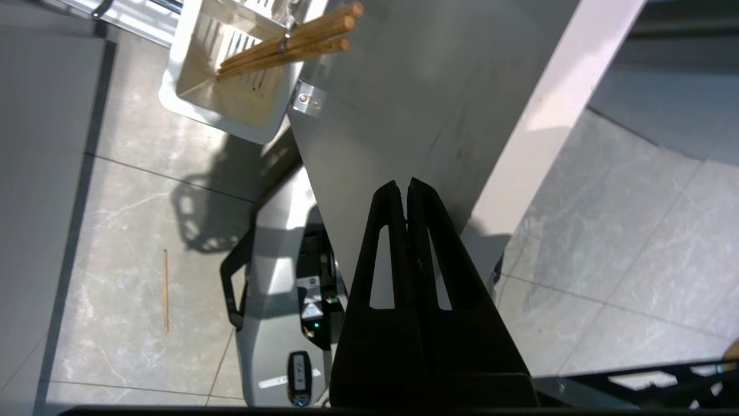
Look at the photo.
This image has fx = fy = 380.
Measure the straight-line distance from the point at (x=133, y=122) to the floor tiles at pixel (x=126, y=231). (Unit: millimeters) Use a full sentence. A string stretched from the point at (x=133, y=122) to the floor tiles at pixel (x=126, y=231) would measure 247 mm.
What's the distance between the point at (x=654, y=287) and the single thin stick at pixel (x=165, y=289) (millimeters)? Use a full sentence. The point at (x=654, y=287) and the single thin stick at pixel (x=165, y=289) sit about 1705 mm from each other.
Does the floor tiles at pixel (x=126, y=231) lie farther from the camera than the point at (x=654, y=287)? True or false? false
Which object lies further away from the lens, the point at (x=712, y=48) or the single thin stick at pixel (x=165, y=289)? Use a full sentence. Between the single thin stick at pixel (x=165, y=289) and the point at (x=712, y=48), the one that lies farther from the camera is the single thin stick at pixel (x=165, y=289).
Which one is more in the foreground, the point at (x=629, y=187) or the point at (x=133, y=122)? Use a full sentence. From the camera's viewpoint, the closer of the point at (x=629, y=187) and the point at (x=133, y=122) is the point at (x=133, y=122).
